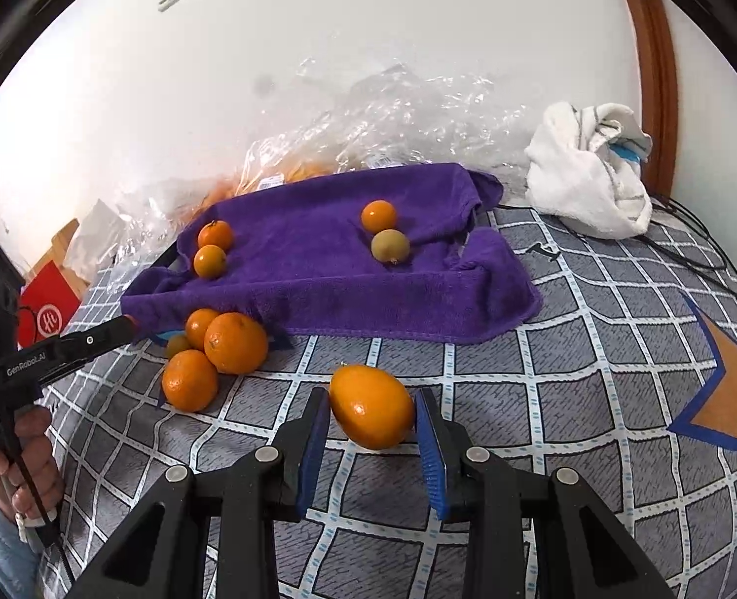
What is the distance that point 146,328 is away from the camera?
9.14 inches

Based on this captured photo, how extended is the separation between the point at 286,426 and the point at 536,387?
11.7cm

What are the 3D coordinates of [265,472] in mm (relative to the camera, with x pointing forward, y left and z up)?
(67, 27, -45)

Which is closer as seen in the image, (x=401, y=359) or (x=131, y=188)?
(x=401, y=359)

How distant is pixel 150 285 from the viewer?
0.880ft

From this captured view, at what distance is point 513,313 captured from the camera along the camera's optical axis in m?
0.163

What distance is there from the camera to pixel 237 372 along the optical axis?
0.168 meters

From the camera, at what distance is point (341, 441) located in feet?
0.434

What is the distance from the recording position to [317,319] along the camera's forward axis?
0.186m

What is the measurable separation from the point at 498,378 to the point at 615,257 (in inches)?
6.66

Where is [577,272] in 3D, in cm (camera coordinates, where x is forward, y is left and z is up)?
(18.0, -14.9, 2.2)

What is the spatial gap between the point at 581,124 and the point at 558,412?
0.275m

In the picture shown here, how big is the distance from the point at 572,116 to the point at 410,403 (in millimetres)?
313

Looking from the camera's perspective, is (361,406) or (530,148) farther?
(530,148)

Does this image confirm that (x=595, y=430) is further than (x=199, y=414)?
No

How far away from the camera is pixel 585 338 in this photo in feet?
0.445

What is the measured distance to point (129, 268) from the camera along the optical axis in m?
0.375
